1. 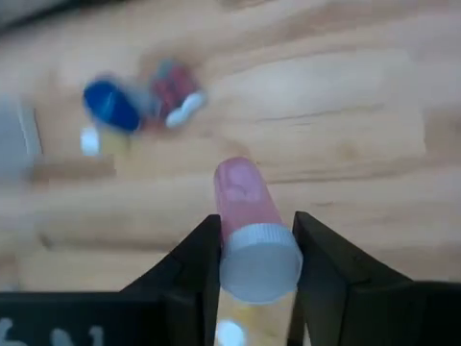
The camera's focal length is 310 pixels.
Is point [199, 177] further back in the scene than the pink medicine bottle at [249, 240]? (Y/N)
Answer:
Y.
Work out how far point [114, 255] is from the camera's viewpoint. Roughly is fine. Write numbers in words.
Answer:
Seventeen inches.
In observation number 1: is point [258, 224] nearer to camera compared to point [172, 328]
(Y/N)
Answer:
N.
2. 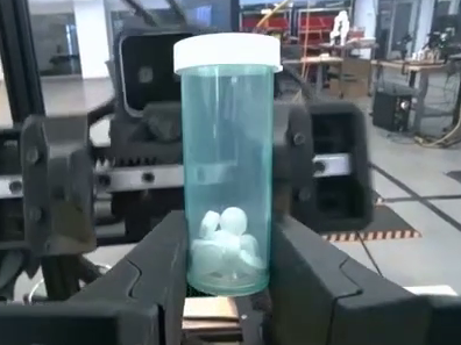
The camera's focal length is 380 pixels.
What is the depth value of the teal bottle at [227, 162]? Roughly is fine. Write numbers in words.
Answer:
Four inches.
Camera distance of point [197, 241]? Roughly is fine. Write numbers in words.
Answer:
Four inches.
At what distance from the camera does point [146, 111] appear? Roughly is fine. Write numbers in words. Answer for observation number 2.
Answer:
Seven inches.
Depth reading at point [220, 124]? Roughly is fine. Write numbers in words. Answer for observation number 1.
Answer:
Fifteen inches.
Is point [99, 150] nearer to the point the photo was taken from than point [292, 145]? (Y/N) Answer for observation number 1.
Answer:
N.
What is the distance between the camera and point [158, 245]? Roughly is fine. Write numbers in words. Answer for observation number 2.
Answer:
Three inches.
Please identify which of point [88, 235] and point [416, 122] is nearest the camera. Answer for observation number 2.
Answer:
Point [88, 235].
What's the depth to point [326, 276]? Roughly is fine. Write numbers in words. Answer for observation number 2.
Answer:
Three inches.
